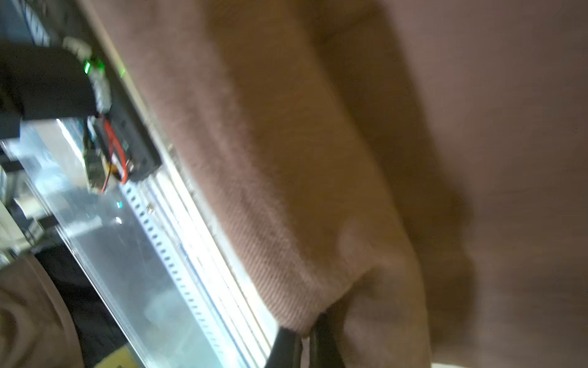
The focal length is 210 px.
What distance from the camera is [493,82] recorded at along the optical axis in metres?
0.082

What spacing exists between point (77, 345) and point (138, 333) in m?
0.293

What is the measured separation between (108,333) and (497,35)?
1.009 meters

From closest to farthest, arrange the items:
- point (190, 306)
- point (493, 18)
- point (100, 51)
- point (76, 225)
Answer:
1. point (493, 18)
2. point (100, 51)
3. point (190, 306)
4. point (76, 225)

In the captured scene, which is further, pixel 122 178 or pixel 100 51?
pixel 122 178

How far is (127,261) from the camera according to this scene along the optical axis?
1.218ft

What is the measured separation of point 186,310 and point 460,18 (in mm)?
417

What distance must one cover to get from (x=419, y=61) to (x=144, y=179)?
0.923 feet

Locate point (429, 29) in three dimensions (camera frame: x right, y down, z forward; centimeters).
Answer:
(5.5, -5.9, 8.5)

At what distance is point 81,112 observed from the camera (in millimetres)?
212

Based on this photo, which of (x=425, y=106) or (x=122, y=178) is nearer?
(x=425, y=106)

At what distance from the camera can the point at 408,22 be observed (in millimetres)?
86

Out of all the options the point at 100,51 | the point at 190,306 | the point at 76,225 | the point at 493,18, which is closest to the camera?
the point at 493,18

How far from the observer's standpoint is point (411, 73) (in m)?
0.092

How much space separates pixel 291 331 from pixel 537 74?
12.5 centimetres

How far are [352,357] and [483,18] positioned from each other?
0.132 m

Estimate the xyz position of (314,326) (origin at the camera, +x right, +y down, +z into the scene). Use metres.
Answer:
(0.007, 0.045, 0.071)

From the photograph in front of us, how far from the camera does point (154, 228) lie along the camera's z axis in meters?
0.280

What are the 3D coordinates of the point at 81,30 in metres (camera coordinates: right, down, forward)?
(-0.204, -0.137, 0.201)

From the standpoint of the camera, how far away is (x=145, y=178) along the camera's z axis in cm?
24.7

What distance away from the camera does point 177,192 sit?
0.231 m

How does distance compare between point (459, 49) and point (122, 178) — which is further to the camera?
point (122, 178)

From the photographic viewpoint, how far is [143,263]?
0.339 m
